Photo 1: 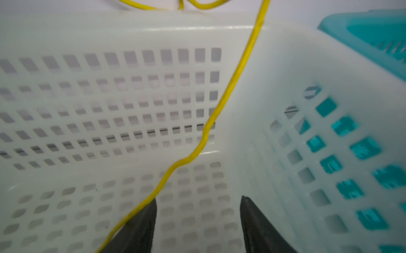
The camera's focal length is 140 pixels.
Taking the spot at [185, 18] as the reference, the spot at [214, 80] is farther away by 2.2cm.
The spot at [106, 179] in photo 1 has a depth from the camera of 12.4cm.
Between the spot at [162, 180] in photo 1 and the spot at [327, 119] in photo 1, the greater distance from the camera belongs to the spot at [162, 180] in photo 1.
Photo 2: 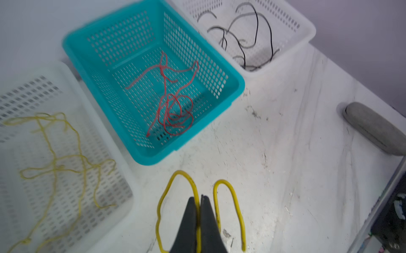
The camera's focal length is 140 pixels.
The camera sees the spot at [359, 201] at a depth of 33.3cm.
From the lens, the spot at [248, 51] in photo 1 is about 9.1cm away.
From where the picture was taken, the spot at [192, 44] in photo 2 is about 36.1cm away.
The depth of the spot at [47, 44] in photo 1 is 7.4cm.
